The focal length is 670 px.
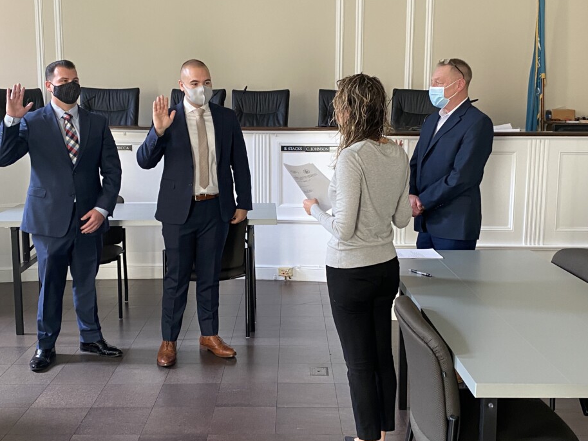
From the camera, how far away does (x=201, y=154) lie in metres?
3.72

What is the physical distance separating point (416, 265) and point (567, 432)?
1.15 metres

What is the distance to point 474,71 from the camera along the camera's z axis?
7.66 m

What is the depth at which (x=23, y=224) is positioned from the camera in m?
3.77

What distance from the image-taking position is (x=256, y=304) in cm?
516

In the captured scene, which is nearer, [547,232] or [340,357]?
[340,357]

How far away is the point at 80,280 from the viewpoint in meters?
3.93

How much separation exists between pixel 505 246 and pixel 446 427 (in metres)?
3.72

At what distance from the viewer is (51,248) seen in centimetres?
375

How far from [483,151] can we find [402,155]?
51.6 inches

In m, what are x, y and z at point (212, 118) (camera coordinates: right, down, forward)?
(-0.46, -0.58, 3.78)

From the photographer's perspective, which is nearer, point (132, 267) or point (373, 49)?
point (132, 267)

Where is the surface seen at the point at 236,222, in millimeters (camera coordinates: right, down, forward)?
(-341, 12, 3972)

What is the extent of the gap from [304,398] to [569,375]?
1795 mm

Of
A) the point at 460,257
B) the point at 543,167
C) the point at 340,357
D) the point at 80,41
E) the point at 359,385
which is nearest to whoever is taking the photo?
the point at 359,385

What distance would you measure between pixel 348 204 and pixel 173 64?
5.73m

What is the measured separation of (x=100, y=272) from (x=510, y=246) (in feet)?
11.6

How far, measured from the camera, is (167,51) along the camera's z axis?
7596 millimetres

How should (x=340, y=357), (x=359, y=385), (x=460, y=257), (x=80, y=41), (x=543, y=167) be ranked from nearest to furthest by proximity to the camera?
(x=359, y=385)
(x=460, y=257)
(x=340, y=357)
(x=543, y=167)
(x=80, y=41)

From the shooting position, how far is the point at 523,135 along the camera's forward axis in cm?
538

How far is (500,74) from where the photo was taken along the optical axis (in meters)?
7.67

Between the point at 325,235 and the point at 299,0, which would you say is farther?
the point at 299,0

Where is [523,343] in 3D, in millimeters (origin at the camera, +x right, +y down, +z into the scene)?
(733, 392, 2137)
